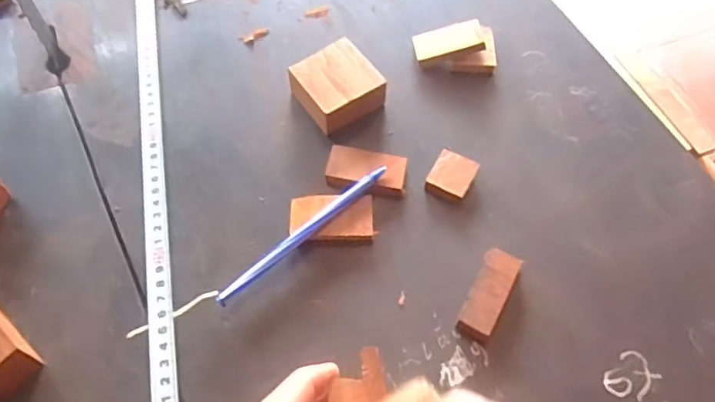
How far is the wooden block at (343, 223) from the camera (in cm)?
39.3
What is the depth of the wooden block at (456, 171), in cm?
41.2
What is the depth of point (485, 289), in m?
0.352
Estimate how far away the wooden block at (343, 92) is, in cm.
44.7
